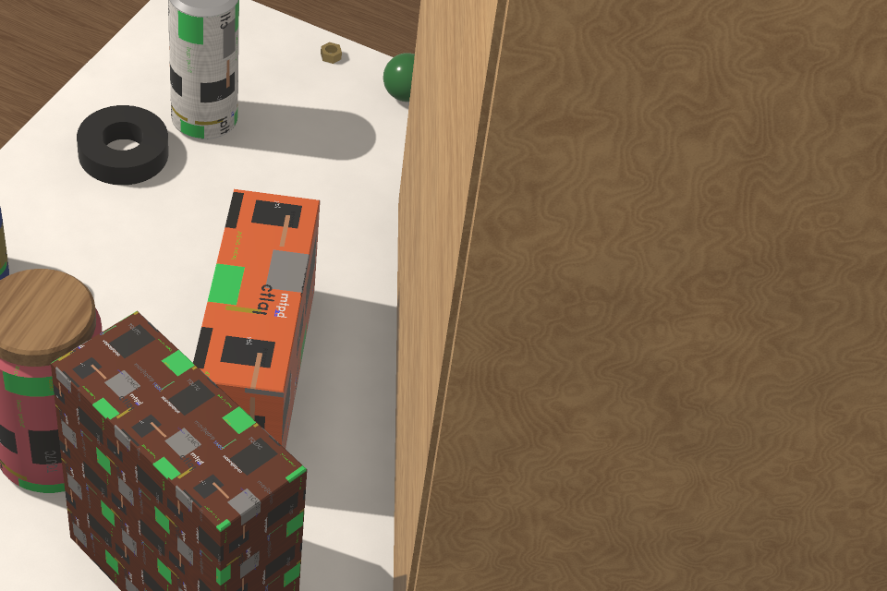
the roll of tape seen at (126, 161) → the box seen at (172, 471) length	0.4m
